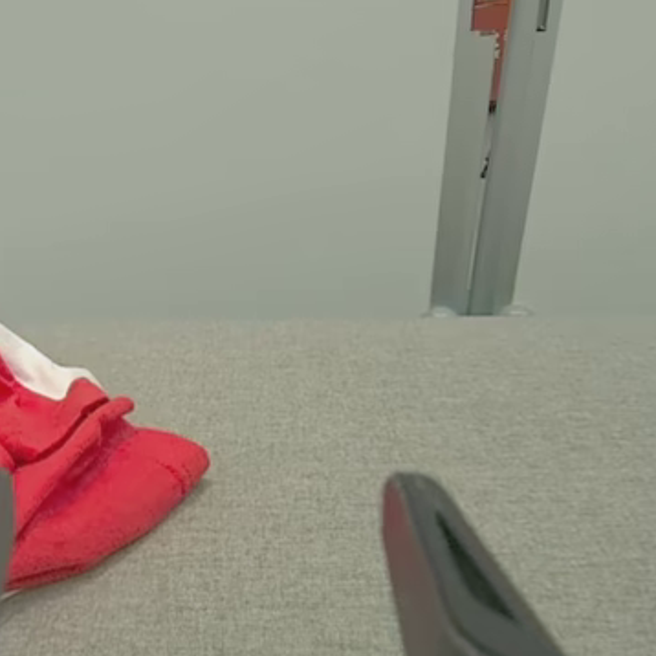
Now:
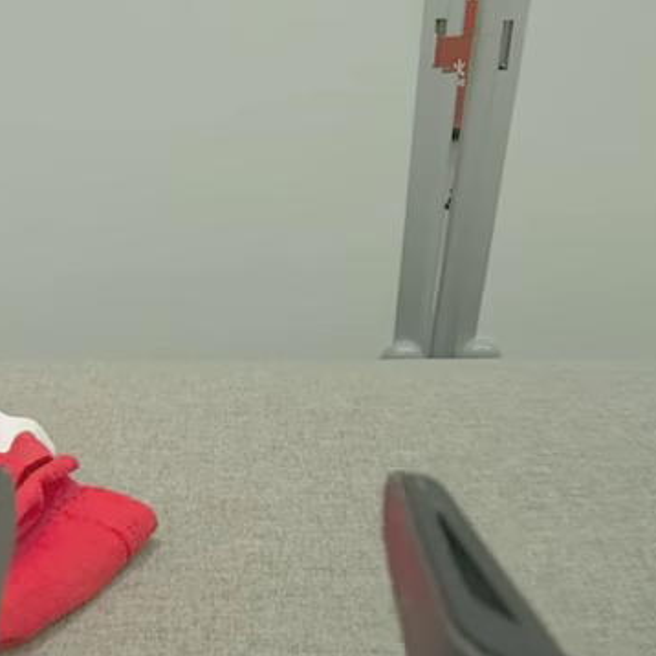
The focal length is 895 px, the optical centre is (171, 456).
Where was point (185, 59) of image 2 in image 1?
[224, 26]
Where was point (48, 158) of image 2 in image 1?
[88, 127]
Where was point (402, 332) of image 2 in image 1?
[438, 295]
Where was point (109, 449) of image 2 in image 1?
[159, 398]
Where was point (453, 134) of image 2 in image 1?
[490, 106]
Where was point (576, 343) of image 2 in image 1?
[613, 308]
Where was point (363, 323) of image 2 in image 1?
[400, 289]
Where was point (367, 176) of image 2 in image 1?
[404, 142]
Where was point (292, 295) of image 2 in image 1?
[328, 262]
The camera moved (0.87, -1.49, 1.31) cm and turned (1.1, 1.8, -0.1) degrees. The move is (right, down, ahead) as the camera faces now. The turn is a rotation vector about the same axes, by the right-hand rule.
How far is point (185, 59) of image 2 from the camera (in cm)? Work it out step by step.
In image 1: (224, 26)
Lens distortion: small
Without the rotation = (224, 26) rotated by (-1.1, -1.8, 0.1) degrees = (196, 48)
Shift in x = 196 − 185 = 11 px
Pixels from centre = 196 − 171 = 25 px
Depth = (focal length × move right − pixels from centre × move ahead) / shift = (895 × 0.87 − 25 × 1.31) / 11 = (778.65 − 32.75) / 11 = 745.9 / 11 = 67.8 cm
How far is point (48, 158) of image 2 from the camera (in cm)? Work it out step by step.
In image 1: (88, 127)
Lens distortion: small
Without the rotation = (88, 127) rotated by (-1.1, -1.8, 0.1) degrees = (61, 145)
Shift in x = 61 − 48 = 13 px
Pixels from centre = 61 − 171 = -110 px
Depth = (focal length × move right − pixels from centre × move ahead) / shift = (895 × 0.87 − (-110) × 1.31) / 13 = (778.65 − (-144.1)) / 13 = 922.75 / 13 = 71.0 cm
